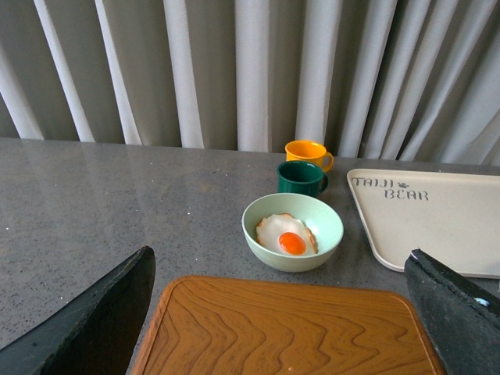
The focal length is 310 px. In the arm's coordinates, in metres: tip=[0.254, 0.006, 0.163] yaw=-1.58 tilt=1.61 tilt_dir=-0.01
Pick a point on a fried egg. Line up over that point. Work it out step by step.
Fried egg: at (282, 233)
Going straight down, the gripper lands: below the image
Gap right in the image ≈ 0.042 m
Gap up in the image ≈ 0.275 m
Image right, in the arm's axes = (cos(yaw), sin(yaw)) = (cos(-1.58), sin(-1.58)) = (-0.009, -1.000)
Image up, in the arm's axes = (-sin(yaw), cos(yaw)) = (1.000, -0.009)
Move = gap right · image right + gap up · image up = 0.042 · (-0.009, -1.000) + 0.275 · (1.000, -0.009) = (0.275, -0.044) m
New position = tip + move = (0.254, 0.006) + (0.275, -0.044) = (0.529, -0.038) m
Distance to move = √(0.275² + (-0.044)²) = 0.278 m
Already lined up (within 0.02 m)? 0.278 ≥ 0.02, so no
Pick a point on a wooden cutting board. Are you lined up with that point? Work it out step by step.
Wooden cutting board: at (216, 324)
Going straight down, the gripper lands: below the image
Gap right in the image ≈ -0.038 m
Gap up in the image ≈ 0.147 m
Image right, in the arm's axes = (cos(yaw), sin(yaw)) = (cos(-1.58), sin(-1.58)) = (-0.009, -1.000)
Image up, in the arm's axes = (-sin(yaw), cos(yaw)) = (1.000, -0.009)
Move = gap right · image right + gap up · image up = -0.038 · (-0.009, -1.000) + 0.147 · (1.000, -0.009) = (0.147, 0.037) m
New position = tip + move = (0.254, 0.006) + (0.147, 0.037) = (0.401, 0.043) m
Distance to move = √(0.147² + 0.037²) = 0.152 m
Lined up (within 0.02 m)? 0.152 ≥ 0.02, so no
